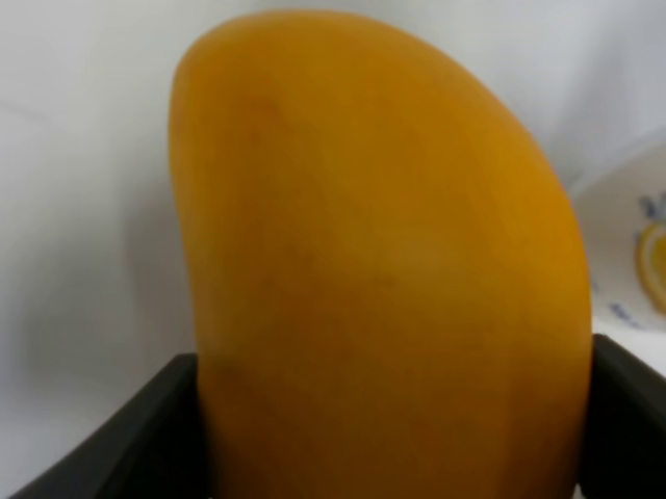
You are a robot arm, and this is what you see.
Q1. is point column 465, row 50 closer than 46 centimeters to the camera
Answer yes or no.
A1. yes

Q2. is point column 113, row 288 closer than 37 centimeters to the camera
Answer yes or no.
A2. yes

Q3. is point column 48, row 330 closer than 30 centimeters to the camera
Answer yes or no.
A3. yes

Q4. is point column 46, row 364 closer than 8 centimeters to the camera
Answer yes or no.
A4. no

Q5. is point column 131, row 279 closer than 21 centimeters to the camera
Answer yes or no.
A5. yes

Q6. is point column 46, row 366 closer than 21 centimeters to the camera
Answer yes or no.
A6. yes

